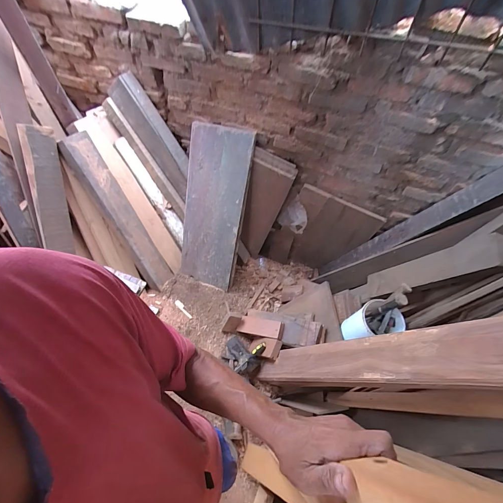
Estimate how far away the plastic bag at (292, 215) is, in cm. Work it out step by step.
Edge pixels: (296, 196), (281, 227)
Actual size ≈ 17.4 cm
Size in pixels = √((296 - 281)² + (227 - 196)²) = 34 px
Focal length ≈ 290 px
Depth = focal length × actual size / size in pixels = 290 × 17.4 / 34 = 148.4 cm
